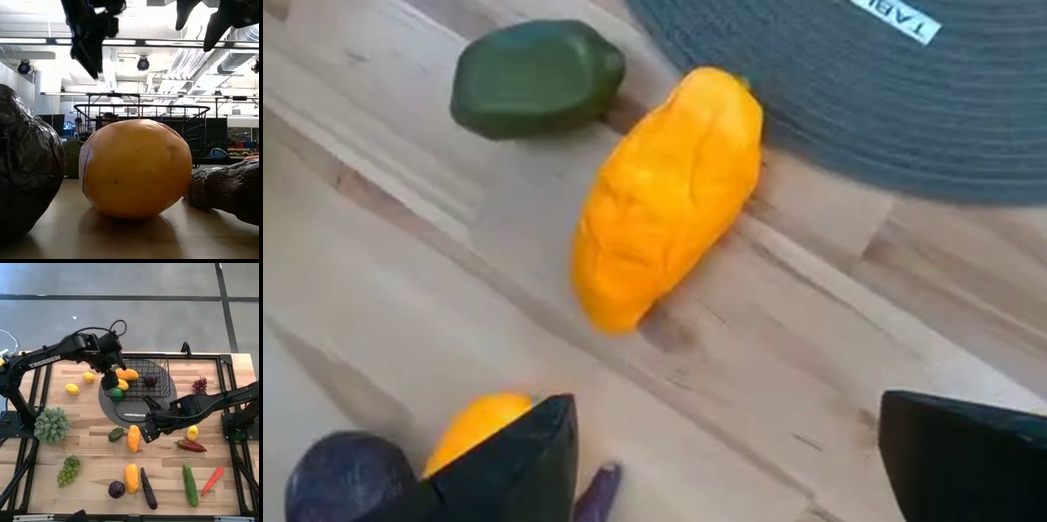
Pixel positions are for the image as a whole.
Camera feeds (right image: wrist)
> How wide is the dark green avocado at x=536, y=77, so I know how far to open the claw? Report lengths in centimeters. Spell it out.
Five centimetres.
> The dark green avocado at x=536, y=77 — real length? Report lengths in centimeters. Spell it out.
Seven centimetres.
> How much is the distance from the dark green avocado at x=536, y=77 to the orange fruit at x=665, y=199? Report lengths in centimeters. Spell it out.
Eight centimetres.
